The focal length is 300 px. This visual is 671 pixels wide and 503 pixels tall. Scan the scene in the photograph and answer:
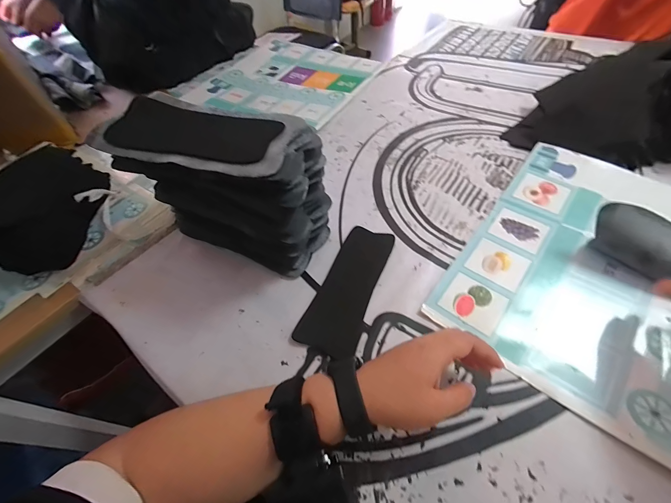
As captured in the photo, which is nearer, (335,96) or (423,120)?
(423,120)

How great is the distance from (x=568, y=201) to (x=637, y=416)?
0.29 metres

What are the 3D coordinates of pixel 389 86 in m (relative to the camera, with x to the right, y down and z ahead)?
(0.126, -0.387, 0.706)

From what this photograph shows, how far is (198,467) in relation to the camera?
0.24 meters

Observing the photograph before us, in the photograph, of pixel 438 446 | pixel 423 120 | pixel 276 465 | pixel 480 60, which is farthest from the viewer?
pixel 480 60

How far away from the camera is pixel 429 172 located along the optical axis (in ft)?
1.69

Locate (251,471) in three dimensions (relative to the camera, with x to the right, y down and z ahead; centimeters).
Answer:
(-6.8, 17.9, 24.6)

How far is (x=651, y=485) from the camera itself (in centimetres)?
25.9

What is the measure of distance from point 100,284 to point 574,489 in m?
0.59

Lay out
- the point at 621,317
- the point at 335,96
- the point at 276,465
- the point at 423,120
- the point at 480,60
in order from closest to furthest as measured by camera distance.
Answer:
the point at 276,465, the point at 621,317, the point at 423,120, the point at 335,96, the point at 480,60

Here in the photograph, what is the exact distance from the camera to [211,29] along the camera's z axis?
790 millimetres

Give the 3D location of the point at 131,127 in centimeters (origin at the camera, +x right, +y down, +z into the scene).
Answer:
(-24.5, -14.9, 36.1)

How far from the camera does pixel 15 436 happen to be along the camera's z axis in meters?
0.49

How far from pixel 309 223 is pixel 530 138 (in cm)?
44.2

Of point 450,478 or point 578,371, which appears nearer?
point 450,478

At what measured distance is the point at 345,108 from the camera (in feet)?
2.16

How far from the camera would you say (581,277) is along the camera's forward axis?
0.38 m

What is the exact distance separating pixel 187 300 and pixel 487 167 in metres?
0.52

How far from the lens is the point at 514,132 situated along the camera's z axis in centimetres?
55.6

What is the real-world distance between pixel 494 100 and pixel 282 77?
20.18 inches

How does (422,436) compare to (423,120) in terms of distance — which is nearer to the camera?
(422,436)

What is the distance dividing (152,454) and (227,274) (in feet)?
0.75

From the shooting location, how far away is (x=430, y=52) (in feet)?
2.69
